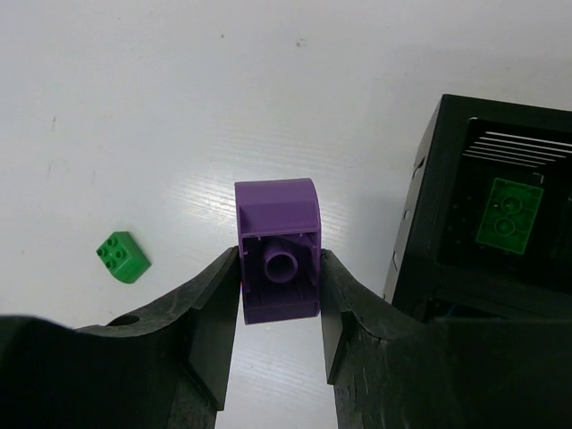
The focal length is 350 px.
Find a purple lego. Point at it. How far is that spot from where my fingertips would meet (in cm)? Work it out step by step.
Where the fingertips would meet: pixel (280, 257), depth ≈ 14.9 cm
Purple lego: pixel (277, 210), depth ≈ 13.7 cm
Forward = object depth − fingertip depth = 13.7 − 14.9 = -1.2 cm
Right of the fingertips ≈ -0.1 cm
Down from the fingertips ≈ -2.0 cm
Distance = √(forward² + right² + down²) = √((-1.2)² + (-0.1)² + (-2.0)²) = 2.3 cm
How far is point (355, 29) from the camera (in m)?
0.318
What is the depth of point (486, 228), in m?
0.246
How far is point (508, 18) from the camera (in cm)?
28.6
